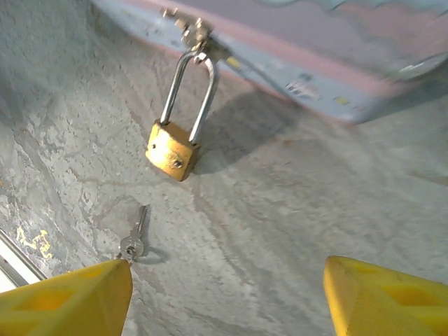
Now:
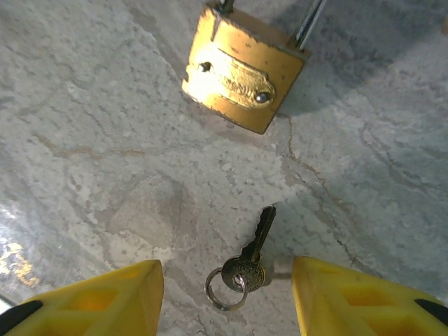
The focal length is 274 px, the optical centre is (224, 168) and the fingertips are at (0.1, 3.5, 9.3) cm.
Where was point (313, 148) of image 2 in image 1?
[210, 192]
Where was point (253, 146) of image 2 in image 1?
[180, 188]
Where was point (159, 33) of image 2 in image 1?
[142, 124]
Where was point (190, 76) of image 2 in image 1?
[148, 149]
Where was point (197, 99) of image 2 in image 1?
[150, 160]
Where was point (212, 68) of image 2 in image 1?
[156, 148]
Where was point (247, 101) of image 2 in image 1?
[171, 165]
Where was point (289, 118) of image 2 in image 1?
[199, 175]
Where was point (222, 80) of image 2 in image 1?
[161, 153]
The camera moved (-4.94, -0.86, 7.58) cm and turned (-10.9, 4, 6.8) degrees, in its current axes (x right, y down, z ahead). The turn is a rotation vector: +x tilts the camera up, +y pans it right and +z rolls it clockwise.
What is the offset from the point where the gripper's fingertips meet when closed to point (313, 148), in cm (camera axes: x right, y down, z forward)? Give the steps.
In image 1: (210, 192)
Lens distortion: small
Without the rotation = (210, 192) rotated by (10.9, -4, -6.8) degrees = (191, 142)
Disparity in x = 191 - 313 = -122 px
Pixels from centre = 191 - 224 = -33 px
Depth = (focal length * move right - pixels from centre * move ahead) / disparity = (274 * (-4.94) - (-33) * 7.58) / (-122) = (-1353.56 - (-250.14)) / (-122) = -1103.42 / (-122) = 9.0 cm
Right of the camera = (x - centre x) * depth / focal length = (313 - 224) * 9.0 / 274 = 2.9 cm
Down from the camera = (y - centre y) * depth / focal length = (148 - 168) * 9.0 / 274 = -0.7 cm
Offset = (right, down, depth) - fingertips = (2.9, -0.7, 9.0) - (0.1, 3.5, 9.3) = (2.8, -4.2, -0.3) cm
If I closed now, would that point be between the fingertips? no
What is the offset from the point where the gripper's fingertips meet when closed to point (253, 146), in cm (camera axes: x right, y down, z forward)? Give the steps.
In image 1: (180, 188)
Lens distortion: small
Without the rotation = (180, 188) rotated by (10.9, -4, -6.8) degrees = (160, 142)
Disparity in x = 160 - 253 = -93 px
Pixels from centre = 160 - 224 = -64 px
Depth = (focal length * move right - pixels from centre * move ahead) / disparity = (274 * (-4.94) - (-64) * 7.58) / (-93) = (-1353.56 - (-485.12)) / (-93) = -868.44 / (-93) = 9.3 cm
Right of the camera = (x - centre x) * depth / focal length = (253 - 224) * 9.3 / 274 = 1.0 cm
Down from the camera = (y - centre y) * depth / focal length = (146 - 168) * 9.3 / 274 = -0.7 cm
Offset = (right, down, depth) - fingertips = (1.0, -0.7, 9.3) - (0.1, 3.5, 9.3) = (0.9, -4.2, 0.0) cm
If I closed now, would that point be between the fingertips? no
